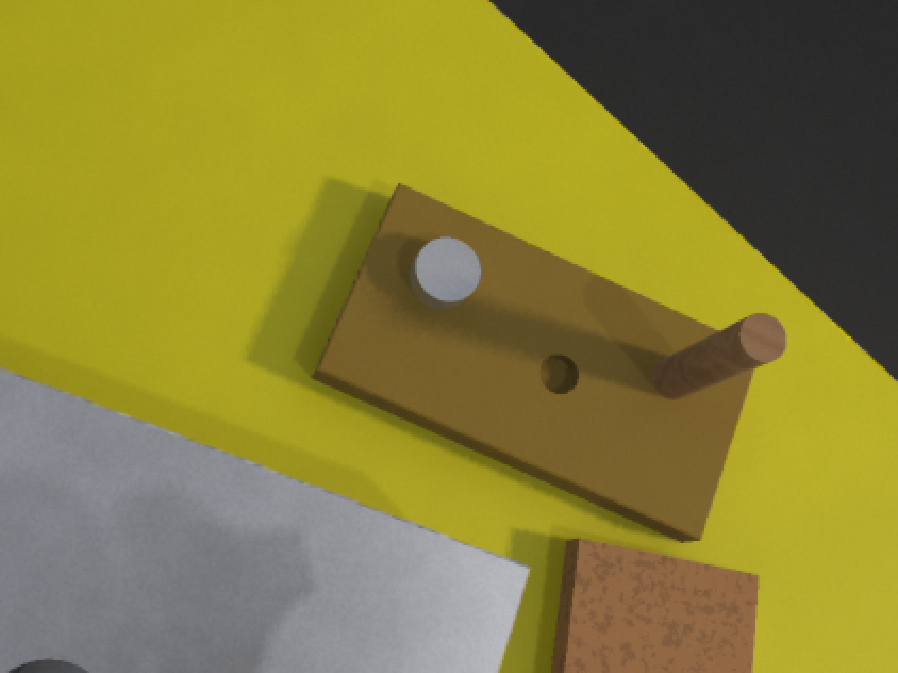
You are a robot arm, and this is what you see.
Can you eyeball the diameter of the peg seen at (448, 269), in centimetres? 1.6
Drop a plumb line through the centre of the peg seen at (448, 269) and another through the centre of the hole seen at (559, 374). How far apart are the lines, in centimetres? 3.7
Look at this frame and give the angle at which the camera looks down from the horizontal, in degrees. 71
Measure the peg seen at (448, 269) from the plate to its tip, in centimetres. 0.8
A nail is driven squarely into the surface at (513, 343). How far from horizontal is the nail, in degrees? 90
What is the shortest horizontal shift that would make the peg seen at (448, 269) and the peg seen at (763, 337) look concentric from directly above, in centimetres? 6.3
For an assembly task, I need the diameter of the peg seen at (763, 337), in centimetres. 1.1
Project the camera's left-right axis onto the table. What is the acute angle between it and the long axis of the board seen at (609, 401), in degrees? 22
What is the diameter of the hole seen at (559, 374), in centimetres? 1.0
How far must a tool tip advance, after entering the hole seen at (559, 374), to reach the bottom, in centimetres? 0.4
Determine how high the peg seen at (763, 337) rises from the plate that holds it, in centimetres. 4.7
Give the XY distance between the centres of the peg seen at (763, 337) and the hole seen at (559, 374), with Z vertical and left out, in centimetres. 3.0
